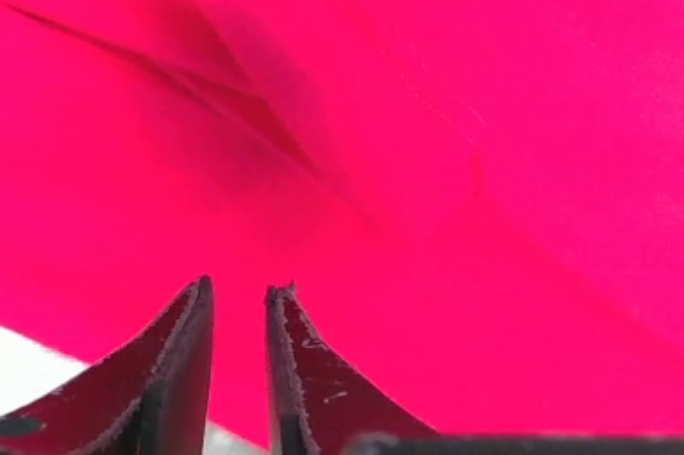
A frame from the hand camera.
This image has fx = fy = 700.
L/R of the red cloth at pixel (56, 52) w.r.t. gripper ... left
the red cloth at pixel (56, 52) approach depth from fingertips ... 71mm
